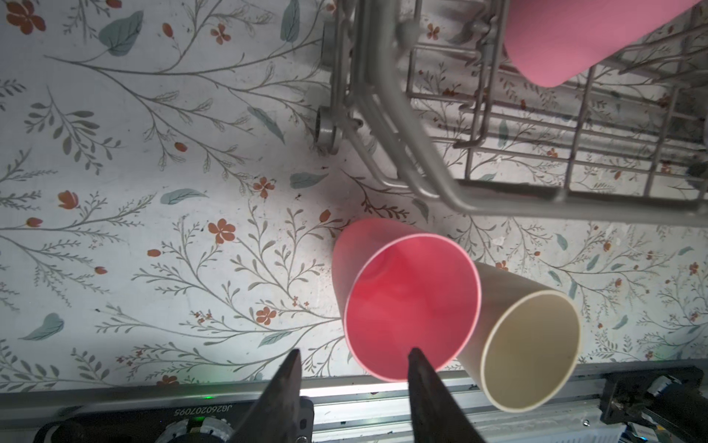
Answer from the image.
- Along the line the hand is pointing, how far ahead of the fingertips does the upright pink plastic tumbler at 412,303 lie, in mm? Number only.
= 80
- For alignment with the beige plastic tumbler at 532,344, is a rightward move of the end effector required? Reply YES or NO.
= YES
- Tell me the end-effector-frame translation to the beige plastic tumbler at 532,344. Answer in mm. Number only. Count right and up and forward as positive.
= [+131, -70, +61]
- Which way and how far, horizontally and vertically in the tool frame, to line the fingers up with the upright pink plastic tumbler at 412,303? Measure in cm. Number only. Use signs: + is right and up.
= [+4.5, -5.0]
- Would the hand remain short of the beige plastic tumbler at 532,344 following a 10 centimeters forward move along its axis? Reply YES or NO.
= NO
